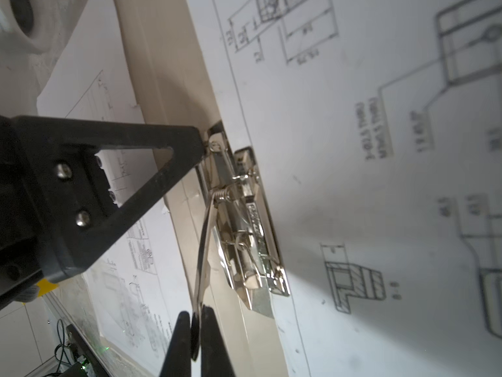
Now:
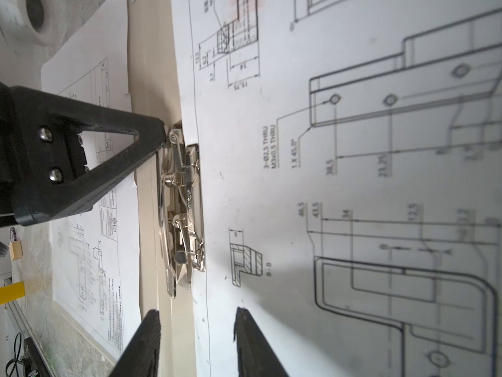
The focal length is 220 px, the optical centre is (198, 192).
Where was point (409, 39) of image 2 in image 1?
out of view
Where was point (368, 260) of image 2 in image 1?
out of view
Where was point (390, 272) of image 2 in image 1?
out of view
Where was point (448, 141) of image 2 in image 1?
out of view
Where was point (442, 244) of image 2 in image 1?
out of view
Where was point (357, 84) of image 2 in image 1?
out of view
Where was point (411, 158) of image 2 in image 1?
out of view
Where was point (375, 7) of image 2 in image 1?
out of view
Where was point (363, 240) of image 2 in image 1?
out of view
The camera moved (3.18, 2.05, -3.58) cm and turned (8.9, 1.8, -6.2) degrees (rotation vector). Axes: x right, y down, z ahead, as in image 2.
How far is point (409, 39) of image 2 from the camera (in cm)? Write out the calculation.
Same point in image 1: out of view, so can't triangulate
Estimated depth ≈ 7.2 cm
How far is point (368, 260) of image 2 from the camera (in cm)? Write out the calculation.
Same point in image 1: out of view, so can't triangulate
Estimated depth ≈ 8.3 cm
